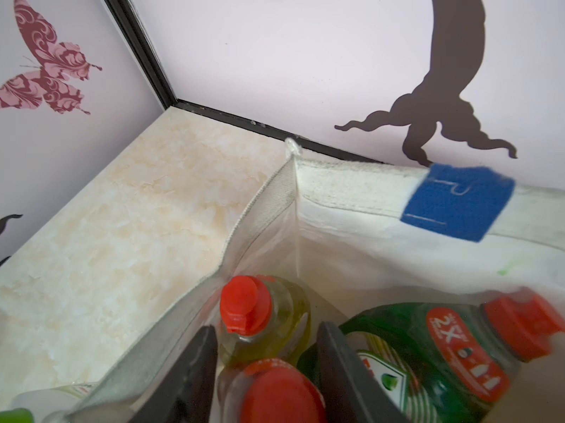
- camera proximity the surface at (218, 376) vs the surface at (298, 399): the surface at (298, 399)
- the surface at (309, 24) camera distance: 339 mm
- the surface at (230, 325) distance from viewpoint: 125 mm
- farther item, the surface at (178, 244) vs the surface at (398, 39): the surface at (178, 244)
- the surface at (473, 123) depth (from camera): 343 mm
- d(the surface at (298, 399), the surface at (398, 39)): 377 mm
